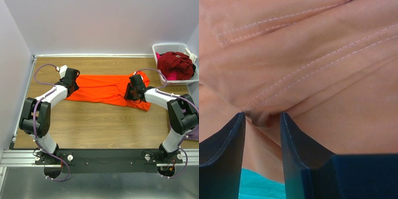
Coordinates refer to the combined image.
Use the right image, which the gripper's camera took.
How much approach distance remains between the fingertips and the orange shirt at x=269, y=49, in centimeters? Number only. 3.4
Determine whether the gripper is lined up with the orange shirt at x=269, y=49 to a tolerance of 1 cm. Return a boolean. false
